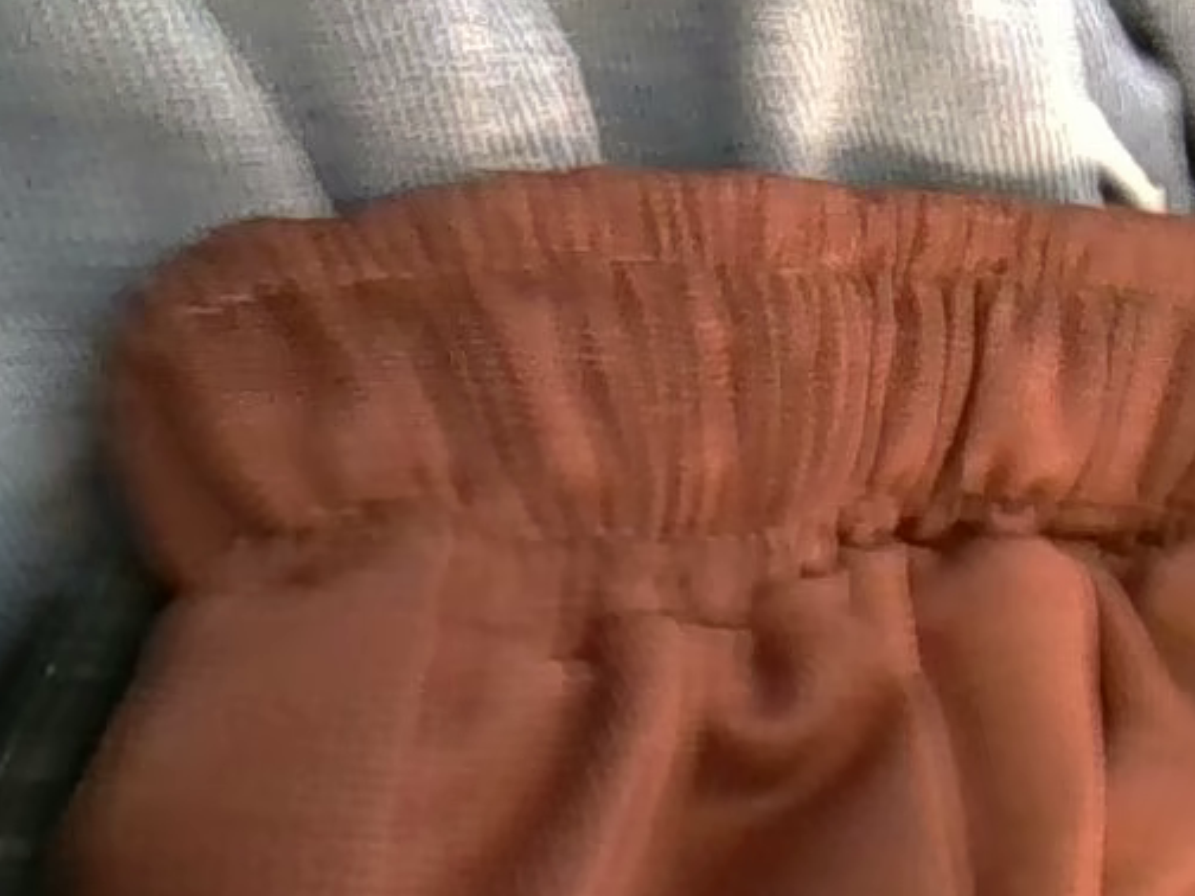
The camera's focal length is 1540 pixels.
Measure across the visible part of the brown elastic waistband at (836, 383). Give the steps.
Actual size ≈ 3.4 cm
Edges: (820, 182), (850, 546)
Apparent size = √((850 − 820)² + (546 − 182)²) = 365 px
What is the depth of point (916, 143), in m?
0.153
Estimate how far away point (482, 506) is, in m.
0.126
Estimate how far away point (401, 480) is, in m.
0.121
